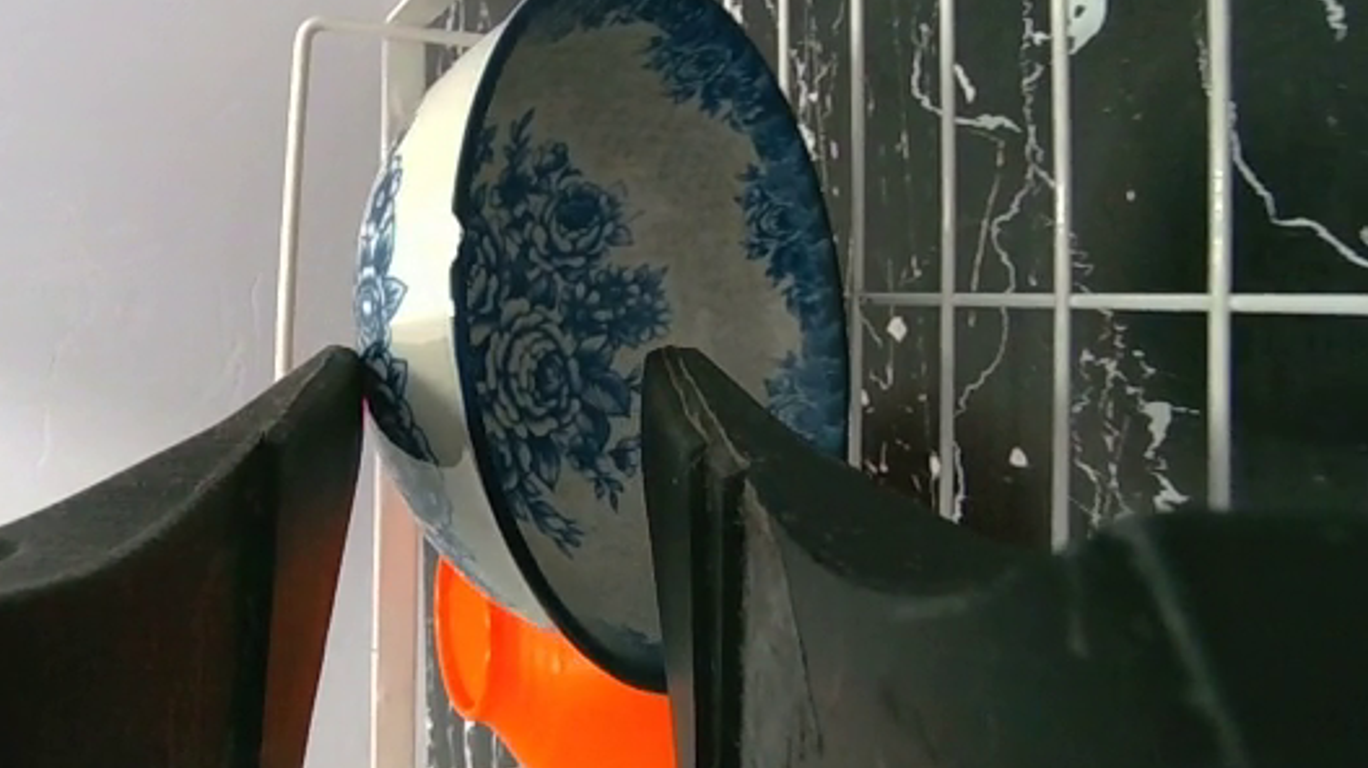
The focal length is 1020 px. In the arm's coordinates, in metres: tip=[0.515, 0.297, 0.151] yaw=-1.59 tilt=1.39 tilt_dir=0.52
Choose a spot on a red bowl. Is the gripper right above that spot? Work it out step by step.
Red bowl: at (559, 714)
Where the gripper would land: (1152, 369)
Offset right in the picture ≈ -0.093 m
Offset up in the picture ≈ -0.080 m
Picture right, in the arm's axes = (cos(yaw), sin(yaw)) = (cos(-1.59), sin(-1.59)) = (-0.019, -1.000)
Picture up, in the arm's axes = (-sin(yaw), cos(yaw)) = (1.000, -0.019)
Move = offset right × picture right + offset up × picture up = -0.093 × (-0.019, -1.000) + (-0.080) × (1.000, -0.019) = (-0.078, 0.095) m
New position = tip + move = (0.515, 0.297) + (-0.078, 0.095) = (0.437, 0.392) m
Length of the move = √((-0.078)² + 0.095²) = 0.123 m
Lined up (within 0.02 m)? 0.123 ≥ 0.02, so no
